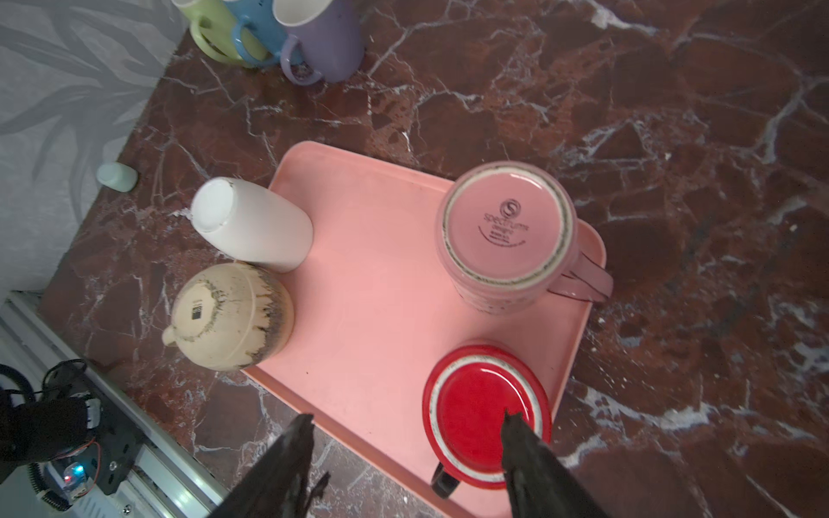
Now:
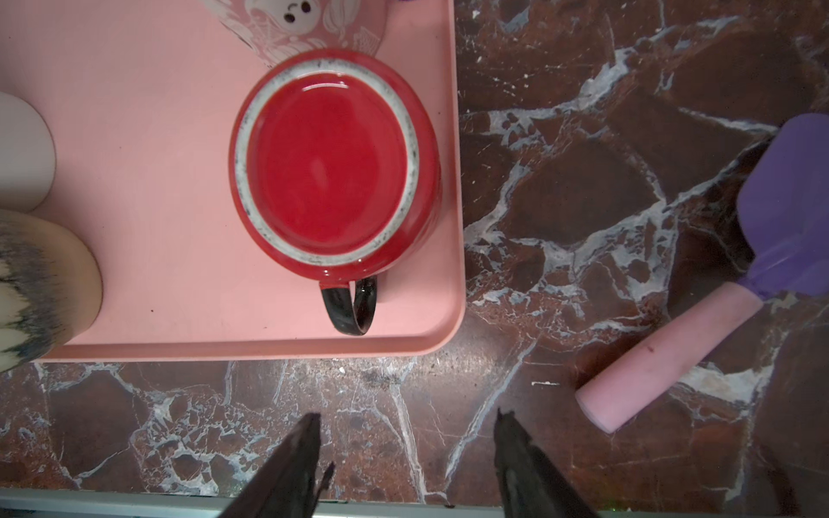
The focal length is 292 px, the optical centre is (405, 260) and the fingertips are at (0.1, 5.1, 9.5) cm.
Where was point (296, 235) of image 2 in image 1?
[448, 439]
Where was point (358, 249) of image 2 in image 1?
[483, 474]
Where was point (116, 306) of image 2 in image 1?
[288, 355]
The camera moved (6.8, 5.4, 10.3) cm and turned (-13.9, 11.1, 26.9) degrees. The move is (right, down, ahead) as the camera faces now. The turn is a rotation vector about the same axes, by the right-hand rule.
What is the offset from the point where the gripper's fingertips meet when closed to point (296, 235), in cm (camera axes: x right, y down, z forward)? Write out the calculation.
In image 1: (448, 439)
Lens distortion: small
Without the rotation = (448, 439) rotated by (13.9, -11.1, -26.9) degrees = (443, 330)
Shift in x = 443 − 296 = 147 px
Pixels from centre = 443 − 405 = 38 px
Depth = (focal length × move right − pixels from centre × move ahead) ÷ shift = (292 × 6.8 − 38 × 10.3) ÷ 147 = (1985.6 − 391.4) ÷ 147 = 1594.2 ÷ 147 = 10.8 cm
Right of the camera = (x − centre x) × depth ÷ focal length = (296 − 405) × 10.8 ÷ 292 = -4.0 cm
Down from the camera = (y − centre y) × depth ÷ focal length = (235 − 260) × 10.8 ÷ 292 = -0.9 cm
Offset = (right, down, depth) − fingertips = (-4.0, -0.9, 10.8) − (0.1, 5.1, 9.5) = (-4.1, -6.0, 1.3) cm
Between the fingers? no
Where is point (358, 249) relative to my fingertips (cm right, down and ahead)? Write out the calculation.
In image 1: (483, 474)
Lens distortion: small
Without the rotation = (483, 474) rotated by (13.9, -11.1, -26.9) degrees = (480, 339)
Shift in x = 480 − 358 = 122 px
Pixels from centre = 480 − 405 = 75 px
Depth = (focal length × move right − pixels from centre × move ahead) ÷ shift = (292 × 6.8 − 75 × 10.3) ÷ 122 = (1985.6 − 772.5) ÷ 122 = 1213.1 ÷ 122 = 9.9 cm
Right of the camera = (x − centre x) × depth ÷ focal length = (358 − 405) × 9.9 ÷ 292 = -1.6 cm
Down from the camera = (y − centre y) × depth ÷ focal length = (249 − 260) × 9.9 ÷ 292 = -0.4 cm
Offset = (right, down, depth) − fingertips = (-1.6, -0.4, 9.9) − (0.1, 5.1, 9.5) = (-1.7, -5.5, 0.4) cm
Between the fingers? no
